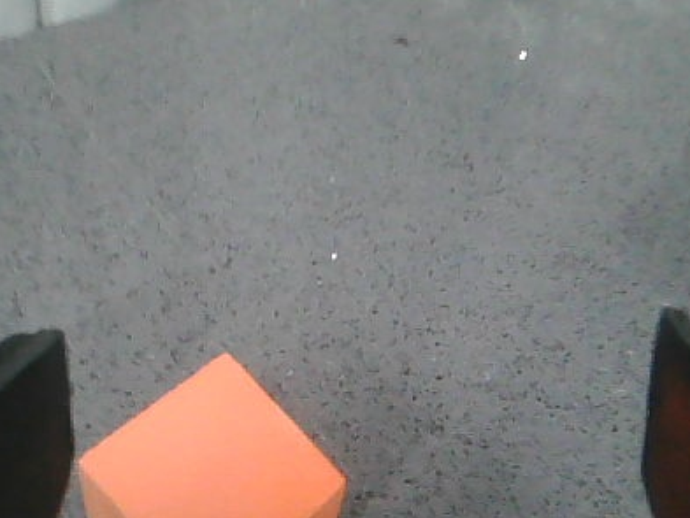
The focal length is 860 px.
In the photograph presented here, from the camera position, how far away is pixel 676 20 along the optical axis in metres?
0.586

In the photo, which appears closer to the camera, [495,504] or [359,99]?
[495,504]

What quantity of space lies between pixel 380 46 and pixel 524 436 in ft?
0.877

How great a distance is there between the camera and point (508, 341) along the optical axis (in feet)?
1.295

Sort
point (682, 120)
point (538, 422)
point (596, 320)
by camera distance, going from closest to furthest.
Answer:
point (538, 422) → point (596, 320) → point (682, 120)

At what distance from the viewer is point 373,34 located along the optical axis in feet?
1.757

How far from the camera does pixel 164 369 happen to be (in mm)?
363

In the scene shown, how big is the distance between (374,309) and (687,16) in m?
0.355

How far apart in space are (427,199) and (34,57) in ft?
0.770

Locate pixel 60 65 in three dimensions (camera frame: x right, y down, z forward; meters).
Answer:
(-0.159, -0.108, 0.477)

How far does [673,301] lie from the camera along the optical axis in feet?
1.384

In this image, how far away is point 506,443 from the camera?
0.362m

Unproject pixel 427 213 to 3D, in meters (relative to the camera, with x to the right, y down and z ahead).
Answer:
(0.042, -0.023, 0.440)

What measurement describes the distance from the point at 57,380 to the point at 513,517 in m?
0.274

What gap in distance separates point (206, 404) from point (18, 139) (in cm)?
22.3

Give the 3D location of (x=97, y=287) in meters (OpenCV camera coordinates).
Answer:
(-0.109, 0.012, 0.385)

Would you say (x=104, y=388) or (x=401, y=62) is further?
(x=401, y=62)

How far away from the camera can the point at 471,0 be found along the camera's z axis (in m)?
0.573

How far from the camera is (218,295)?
390mm

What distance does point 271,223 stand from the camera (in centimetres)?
42.2

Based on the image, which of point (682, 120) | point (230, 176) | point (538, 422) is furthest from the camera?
point (682, 120)

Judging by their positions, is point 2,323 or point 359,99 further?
point 359,99

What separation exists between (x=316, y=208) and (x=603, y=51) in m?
0.244
